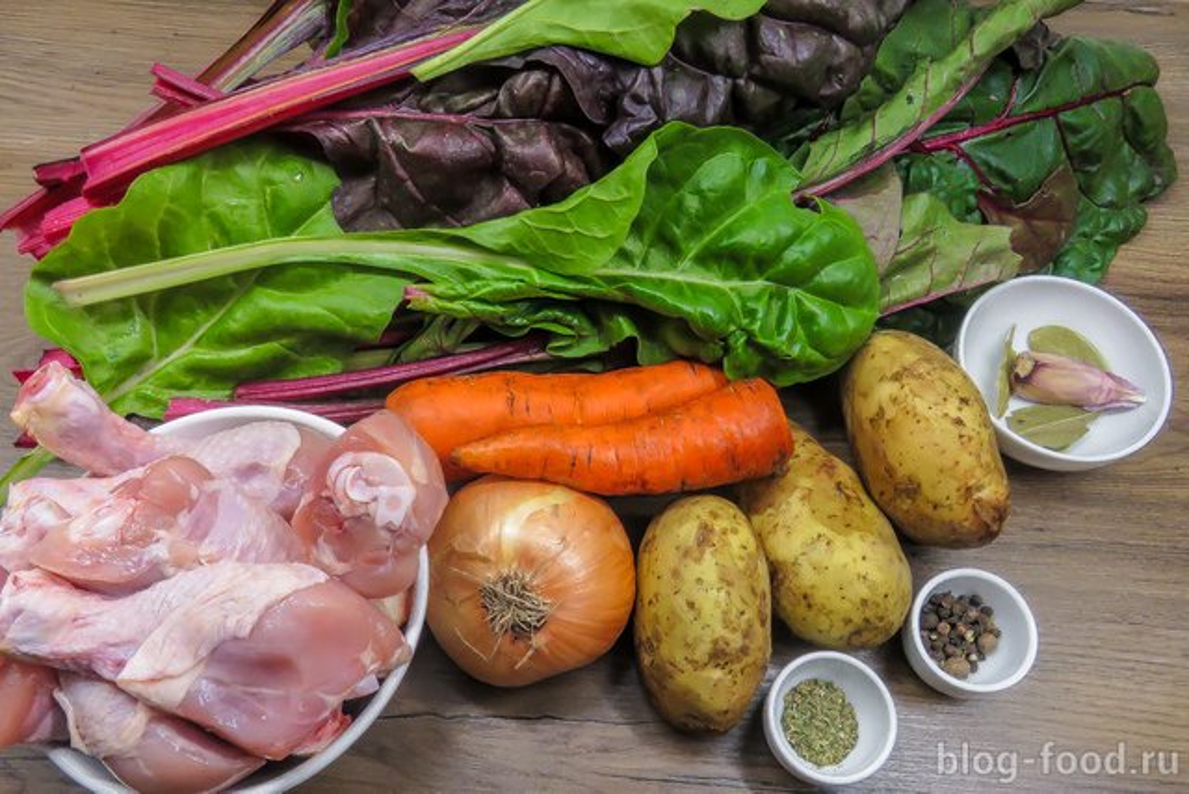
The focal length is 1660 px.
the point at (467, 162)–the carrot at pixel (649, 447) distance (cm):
12.9
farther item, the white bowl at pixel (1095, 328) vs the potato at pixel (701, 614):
white bowl
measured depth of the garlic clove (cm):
67.2
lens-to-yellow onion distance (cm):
60.5
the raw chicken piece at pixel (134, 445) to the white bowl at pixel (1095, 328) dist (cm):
39.7
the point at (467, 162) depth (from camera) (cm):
61.8
